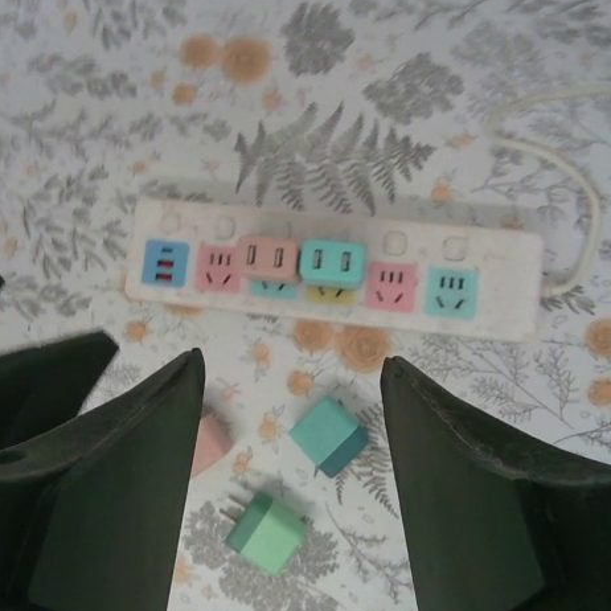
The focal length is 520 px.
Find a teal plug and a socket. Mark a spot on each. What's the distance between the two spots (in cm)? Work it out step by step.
Teal plug: at (331, 259), depth ~ 33.0 cm
Socket: at (492, 269), depth ~ 36.0 cm
Difference across the image ~ 11.4 cm
Depth difference = 36.0 - 33.0 = 3.0 cm
Distance = sqrt(difference across the image**2 + depth difference**2) = sqrt(11.4**2 + 3.0**2) = 11.8 cm
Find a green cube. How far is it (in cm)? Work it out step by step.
Position in the image: (266, 532)
Opposite edges: (248, 561), (286, 507)
Span in the image = sqrt((286 - 248)**2 + (561 - 507)**2) = 66 px
Real span ~ 4.6 cm
Depth = focal length * real span / span in the image = 520 * 4.6 / 66 = 36.2 cm
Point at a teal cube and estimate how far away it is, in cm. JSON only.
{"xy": [329, 437], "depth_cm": 37.1}
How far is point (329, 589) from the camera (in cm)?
38.9
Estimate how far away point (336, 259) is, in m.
0.33
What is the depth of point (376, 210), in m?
0.40
